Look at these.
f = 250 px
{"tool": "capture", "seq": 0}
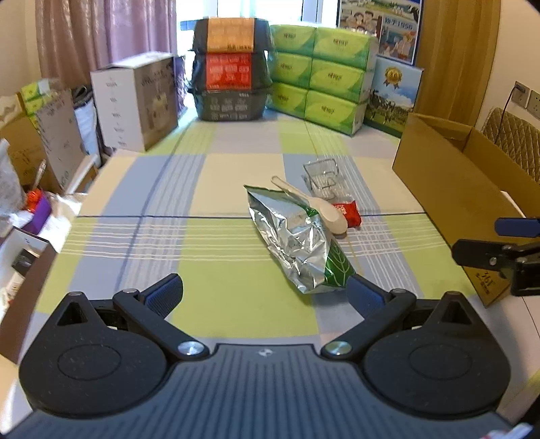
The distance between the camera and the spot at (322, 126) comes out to 59 cm.
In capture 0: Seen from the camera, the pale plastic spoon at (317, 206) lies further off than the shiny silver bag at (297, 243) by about 6 cm.
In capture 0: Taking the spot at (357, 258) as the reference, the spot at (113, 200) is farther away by 5 cm.
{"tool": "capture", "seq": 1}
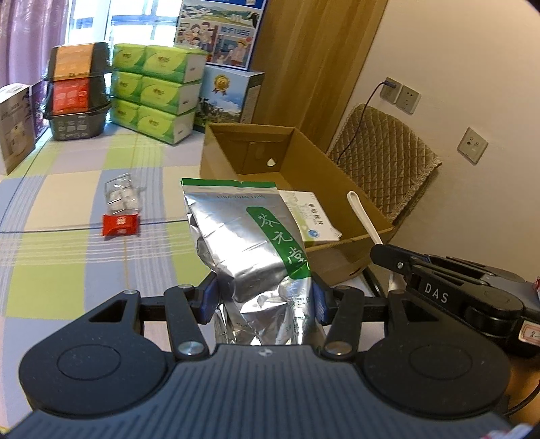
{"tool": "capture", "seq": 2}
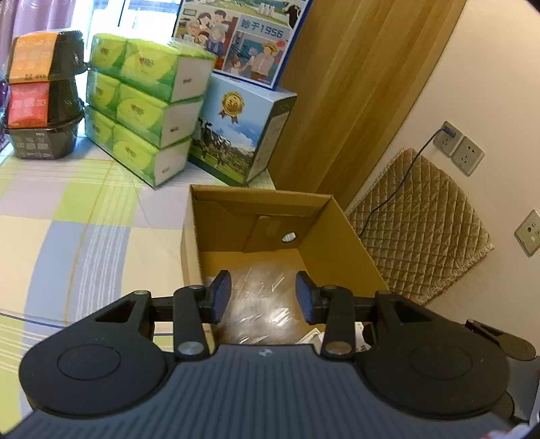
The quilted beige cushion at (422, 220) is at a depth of 62 cm.
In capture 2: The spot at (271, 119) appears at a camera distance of 43 cm.
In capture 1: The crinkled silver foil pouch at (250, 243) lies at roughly 14 cm from the camera.
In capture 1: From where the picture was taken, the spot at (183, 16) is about 48 cm away.
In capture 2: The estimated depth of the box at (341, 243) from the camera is 35 cm.
